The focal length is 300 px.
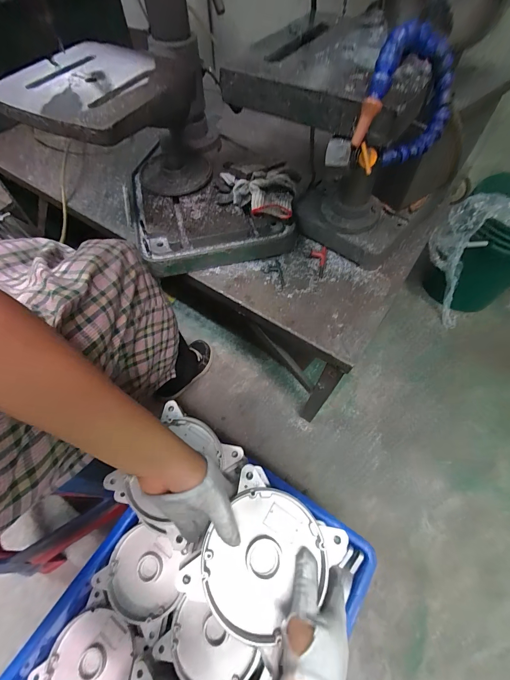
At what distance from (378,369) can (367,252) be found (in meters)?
0.552

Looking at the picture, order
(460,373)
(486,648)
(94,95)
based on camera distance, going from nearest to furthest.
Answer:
(94,95) → (486,648) → (460,373)

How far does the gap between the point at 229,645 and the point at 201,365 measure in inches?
25.71

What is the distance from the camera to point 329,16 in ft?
1.206

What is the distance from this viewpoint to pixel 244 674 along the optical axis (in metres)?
0.447

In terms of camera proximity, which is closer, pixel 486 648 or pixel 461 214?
pixel 486 648

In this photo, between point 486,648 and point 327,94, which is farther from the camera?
point 486,648

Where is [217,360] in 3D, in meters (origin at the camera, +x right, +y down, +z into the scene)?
(-0.129, 0.073, 1.030)

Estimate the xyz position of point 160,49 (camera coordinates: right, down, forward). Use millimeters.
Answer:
(-192, -590, 598)

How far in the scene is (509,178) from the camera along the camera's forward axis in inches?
36.44

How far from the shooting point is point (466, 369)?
39.84 inches

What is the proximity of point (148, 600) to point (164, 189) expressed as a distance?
2.584ft

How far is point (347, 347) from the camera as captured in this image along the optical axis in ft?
1.703

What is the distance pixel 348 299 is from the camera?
1.904 ft

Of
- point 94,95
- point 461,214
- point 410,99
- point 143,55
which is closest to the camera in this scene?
point 410,99

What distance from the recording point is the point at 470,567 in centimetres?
74.4

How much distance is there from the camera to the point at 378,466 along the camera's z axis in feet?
2.878

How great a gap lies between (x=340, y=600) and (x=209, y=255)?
56.5cm

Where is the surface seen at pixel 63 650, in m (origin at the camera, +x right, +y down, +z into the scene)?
(-0.326, 0.530, 0.503)

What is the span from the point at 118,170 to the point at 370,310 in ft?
2.607

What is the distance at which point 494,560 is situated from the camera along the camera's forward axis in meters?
0.751

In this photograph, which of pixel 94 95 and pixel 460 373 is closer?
pixel 94 95

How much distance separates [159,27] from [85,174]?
397 mm
